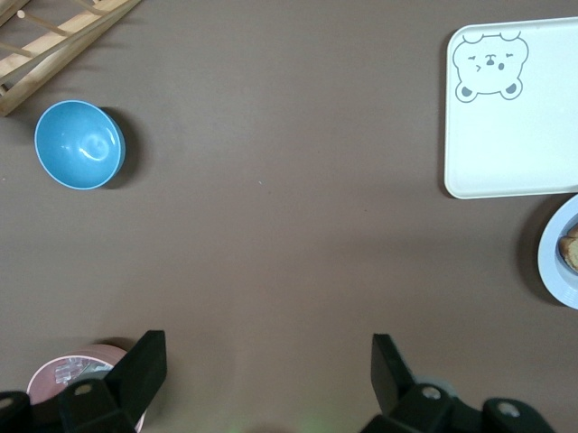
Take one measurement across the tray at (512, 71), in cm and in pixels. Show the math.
Actual size ≈ 26.7 cm
Edges: (511, 23), (511, 195)
Size in pixels = 195 − 23 = 172 px
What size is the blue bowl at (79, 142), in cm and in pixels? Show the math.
Actual size ≈ 13.2 cm
Edges: (49, 173), (107, 115)
Size in pixels = √((107 − 49)² + (173 − 115)²) = 82 px
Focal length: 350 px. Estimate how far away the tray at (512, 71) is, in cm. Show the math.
Distance from the camera = focal length × actual size / size in pixels = 350 × 26.7 / 172 = 54.3 cm
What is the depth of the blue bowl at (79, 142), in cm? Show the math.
Distance from the camera = focal length × actual size / size in pixels = 350 × 13.2 / 82 = 56.3 cm
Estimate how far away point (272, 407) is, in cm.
67.4
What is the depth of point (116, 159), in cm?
56.9
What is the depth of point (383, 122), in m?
0.568
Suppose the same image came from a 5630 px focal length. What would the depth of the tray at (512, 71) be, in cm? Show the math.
Distance from the camera = focal length × actual size / size in pixels = 5630 × 26.7 / 172 = 874.0 cm
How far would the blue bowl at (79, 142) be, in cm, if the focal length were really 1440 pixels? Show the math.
Distance from the camera = focal length × actual size / size in pixels = 1440 × 13.2 / 82 = 231.8 cm
